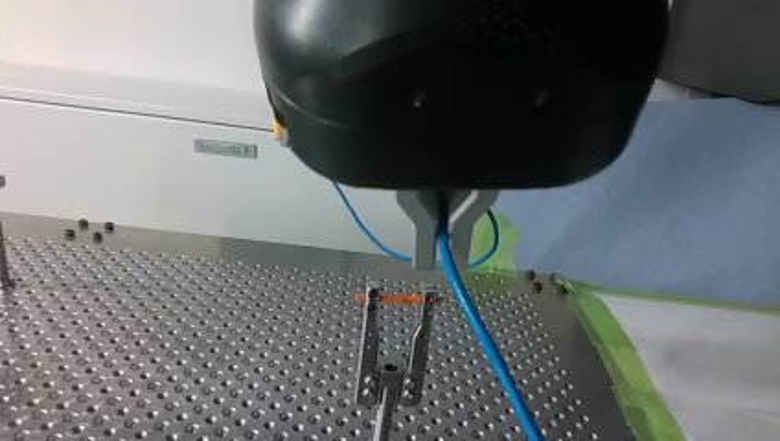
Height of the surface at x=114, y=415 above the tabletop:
0mm
